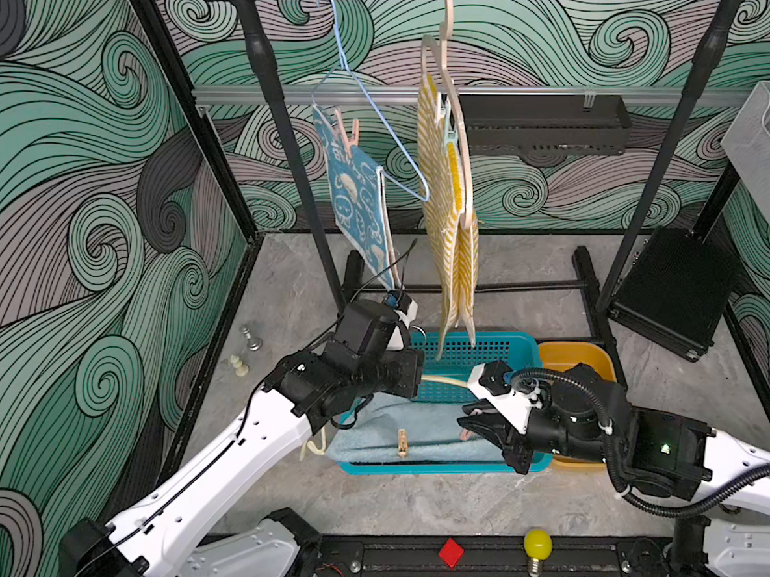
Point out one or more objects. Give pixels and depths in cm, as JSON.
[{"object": "yellow striped towel", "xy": [455, 245], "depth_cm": 63.2}, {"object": "silver chess pawn", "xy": [255, 344], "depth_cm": 100.4}, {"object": "black clothes rack", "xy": [606, 291], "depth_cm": 97.6}]
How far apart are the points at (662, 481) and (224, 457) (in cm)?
43.2
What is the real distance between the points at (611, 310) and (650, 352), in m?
0.119
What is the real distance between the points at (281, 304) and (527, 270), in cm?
58.9
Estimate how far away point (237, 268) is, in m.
1.219
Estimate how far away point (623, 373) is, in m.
0.951
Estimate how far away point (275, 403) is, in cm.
49.4
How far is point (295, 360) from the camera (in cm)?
53.3
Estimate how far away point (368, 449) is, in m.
0.767
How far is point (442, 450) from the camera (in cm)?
77.2
